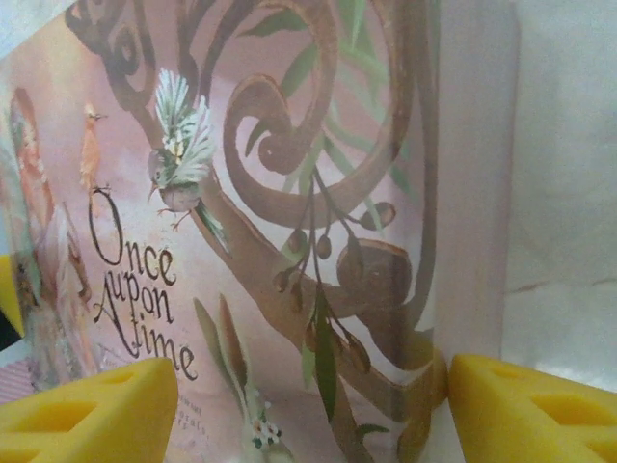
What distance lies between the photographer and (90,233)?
13.1 centimetres

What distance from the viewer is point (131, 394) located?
0.07 metres

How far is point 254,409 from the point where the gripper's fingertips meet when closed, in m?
0.02

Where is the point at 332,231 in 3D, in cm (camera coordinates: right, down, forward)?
(0.5, 0.0, 7.1)

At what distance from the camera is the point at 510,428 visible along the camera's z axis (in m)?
0.07

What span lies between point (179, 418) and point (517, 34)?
6.12 inches

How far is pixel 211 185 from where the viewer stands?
8.8 centimetres

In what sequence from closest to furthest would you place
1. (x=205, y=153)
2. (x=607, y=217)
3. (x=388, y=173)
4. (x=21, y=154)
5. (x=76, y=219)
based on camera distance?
(x=388, y=173) < (x=205, y=153) < (x=607, y=217) < (x=76, y=219) < (x=21, y=154)

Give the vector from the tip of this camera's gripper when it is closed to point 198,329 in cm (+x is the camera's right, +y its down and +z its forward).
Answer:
(-3.0, -0.9, 0.9)

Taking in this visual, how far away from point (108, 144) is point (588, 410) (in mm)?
132

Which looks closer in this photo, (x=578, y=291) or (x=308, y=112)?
(x=308, y=112)

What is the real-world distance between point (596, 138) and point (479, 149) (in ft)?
0.15

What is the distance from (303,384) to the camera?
0.269 ft

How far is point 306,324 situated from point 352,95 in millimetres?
45

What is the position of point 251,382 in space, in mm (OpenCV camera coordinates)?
(-13, 37, 93)

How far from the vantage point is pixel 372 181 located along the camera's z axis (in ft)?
0.21

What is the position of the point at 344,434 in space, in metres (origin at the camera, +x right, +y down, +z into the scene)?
(0.008, 0.042, 0.078)

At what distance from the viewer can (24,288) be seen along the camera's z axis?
0.681 ft

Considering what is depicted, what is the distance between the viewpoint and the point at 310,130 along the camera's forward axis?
70 millimetres

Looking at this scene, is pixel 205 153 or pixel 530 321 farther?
pixel 530 321

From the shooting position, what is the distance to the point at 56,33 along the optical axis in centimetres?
12.2

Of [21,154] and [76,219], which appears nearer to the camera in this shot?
[76,219]

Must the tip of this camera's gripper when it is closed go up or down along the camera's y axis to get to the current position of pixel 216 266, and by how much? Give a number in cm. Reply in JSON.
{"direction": "up", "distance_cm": 2.7}

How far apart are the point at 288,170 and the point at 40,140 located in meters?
0.13

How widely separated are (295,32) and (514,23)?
78 mm

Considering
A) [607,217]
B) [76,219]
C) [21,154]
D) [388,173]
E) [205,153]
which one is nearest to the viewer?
[388,173]

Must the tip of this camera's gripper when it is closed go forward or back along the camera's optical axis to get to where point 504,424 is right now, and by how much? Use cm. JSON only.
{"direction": "back", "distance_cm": 2.5}
